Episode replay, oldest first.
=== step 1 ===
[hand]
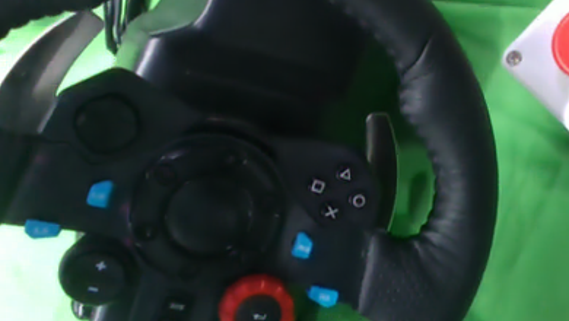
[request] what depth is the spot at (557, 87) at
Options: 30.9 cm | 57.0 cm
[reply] 30.9 cm
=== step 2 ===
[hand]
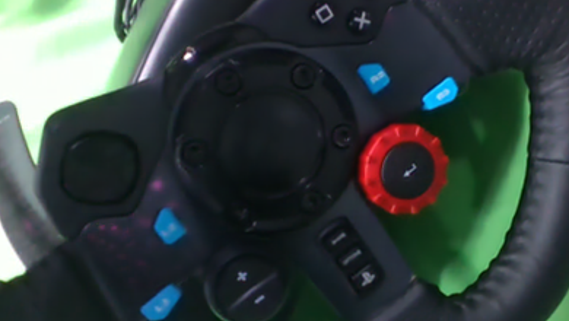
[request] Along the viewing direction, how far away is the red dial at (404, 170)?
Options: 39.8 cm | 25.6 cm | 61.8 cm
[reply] 25.6 cm
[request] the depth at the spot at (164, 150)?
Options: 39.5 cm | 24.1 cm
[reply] 24.1 cm
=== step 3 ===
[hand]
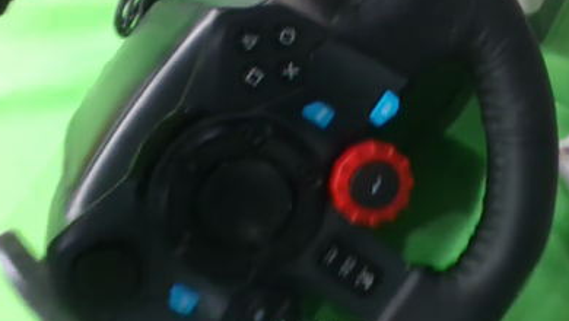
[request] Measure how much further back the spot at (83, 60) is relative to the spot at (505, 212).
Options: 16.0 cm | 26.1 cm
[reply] 26.1 cm
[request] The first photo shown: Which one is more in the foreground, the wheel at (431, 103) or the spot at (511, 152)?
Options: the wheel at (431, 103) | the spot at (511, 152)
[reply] the wheel at (431, 103)
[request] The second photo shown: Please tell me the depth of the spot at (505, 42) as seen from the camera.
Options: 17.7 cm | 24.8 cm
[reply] 24.8 cm
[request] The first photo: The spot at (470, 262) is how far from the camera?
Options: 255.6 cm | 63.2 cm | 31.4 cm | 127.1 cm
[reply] 31.4 cm
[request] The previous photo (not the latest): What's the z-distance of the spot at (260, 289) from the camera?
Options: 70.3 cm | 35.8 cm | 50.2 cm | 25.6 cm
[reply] 25.6 cm
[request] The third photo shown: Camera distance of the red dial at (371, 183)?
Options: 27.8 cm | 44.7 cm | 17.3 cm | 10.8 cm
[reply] 27.8 cm
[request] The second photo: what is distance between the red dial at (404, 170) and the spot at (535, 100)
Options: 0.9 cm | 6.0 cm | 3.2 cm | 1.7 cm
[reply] 6.0 cm
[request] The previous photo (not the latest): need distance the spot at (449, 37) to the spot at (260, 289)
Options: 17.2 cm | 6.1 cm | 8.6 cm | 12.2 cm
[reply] 12.2 cm
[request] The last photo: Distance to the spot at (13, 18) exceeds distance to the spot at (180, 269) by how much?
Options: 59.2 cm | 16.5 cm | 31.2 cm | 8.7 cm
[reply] 31.2 cm
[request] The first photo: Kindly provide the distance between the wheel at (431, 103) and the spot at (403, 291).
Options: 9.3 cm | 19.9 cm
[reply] 9.3 cm
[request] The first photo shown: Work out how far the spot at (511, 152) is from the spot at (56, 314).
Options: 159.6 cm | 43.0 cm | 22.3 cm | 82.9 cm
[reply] 43.0 cm
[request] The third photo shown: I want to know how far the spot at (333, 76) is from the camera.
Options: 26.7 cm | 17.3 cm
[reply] 26.7 cm
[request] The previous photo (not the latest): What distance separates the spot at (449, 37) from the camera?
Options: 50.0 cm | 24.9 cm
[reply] 24.9 cm
